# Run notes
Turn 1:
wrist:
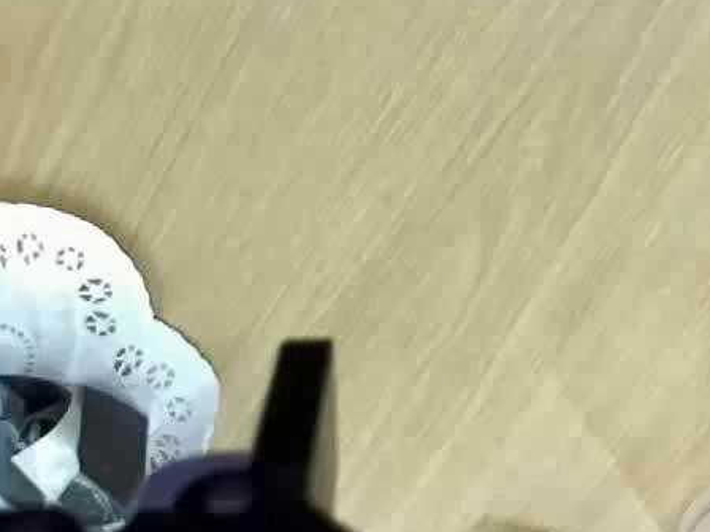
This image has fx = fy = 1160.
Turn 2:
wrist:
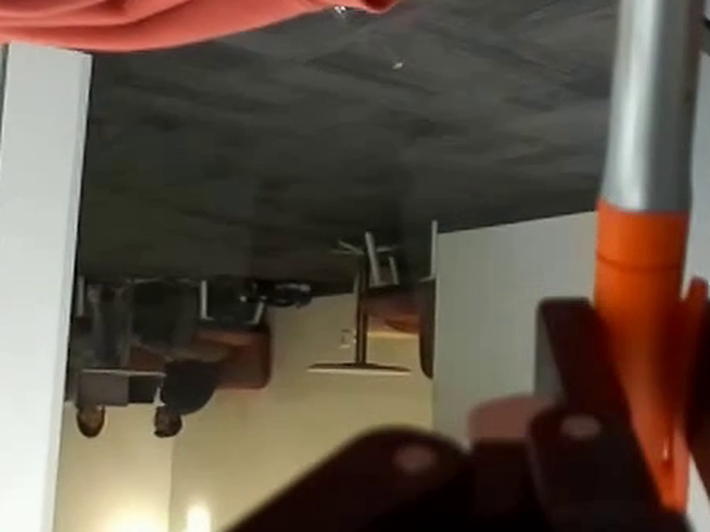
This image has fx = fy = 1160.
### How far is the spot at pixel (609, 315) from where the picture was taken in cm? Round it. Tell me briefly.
It's about 16 centimeters away.

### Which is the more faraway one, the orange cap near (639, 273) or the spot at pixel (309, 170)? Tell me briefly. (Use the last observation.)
the spot at pixel (309, 170)

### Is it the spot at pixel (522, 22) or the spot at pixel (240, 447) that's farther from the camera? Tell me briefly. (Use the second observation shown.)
Farther: the spot at pixel (240, 447)

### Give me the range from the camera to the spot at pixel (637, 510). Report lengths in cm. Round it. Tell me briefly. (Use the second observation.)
The spot at pixel (637, 510) sits about 10 centimeters away.

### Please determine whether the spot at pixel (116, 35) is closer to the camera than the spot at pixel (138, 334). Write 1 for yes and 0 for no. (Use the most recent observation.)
1

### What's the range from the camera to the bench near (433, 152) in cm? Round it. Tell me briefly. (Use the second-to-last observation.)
I'd say 47 centimeters.

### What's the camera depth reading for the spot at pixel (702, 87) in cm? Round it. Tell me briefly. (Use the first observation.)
The depth is 46 centimeters.

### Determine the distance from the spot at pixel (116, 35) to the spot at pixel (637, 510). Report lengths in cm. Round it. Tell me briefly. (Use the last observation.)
Somewhere around 35 centimeters.

